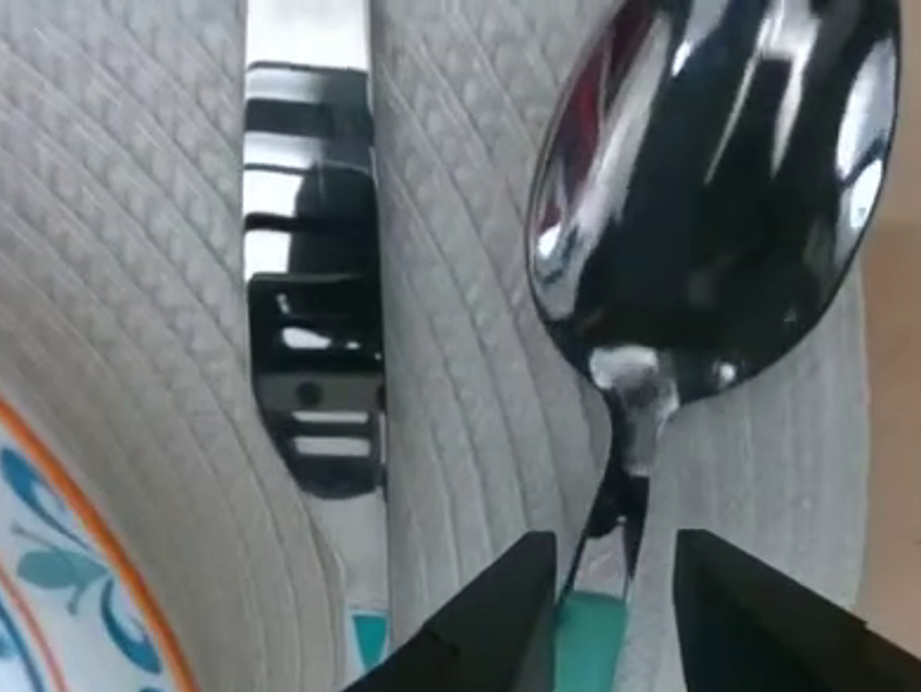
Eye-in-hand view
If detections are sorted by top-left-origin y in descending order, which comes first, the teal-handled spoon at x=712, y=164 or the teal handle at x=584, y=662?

The teal handle

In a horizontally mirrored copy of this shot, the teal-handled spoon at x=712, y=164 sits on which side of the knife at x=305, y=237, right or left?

Left

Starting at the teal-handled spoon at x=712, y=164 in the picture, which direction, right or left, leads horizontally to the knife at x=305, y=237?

Left

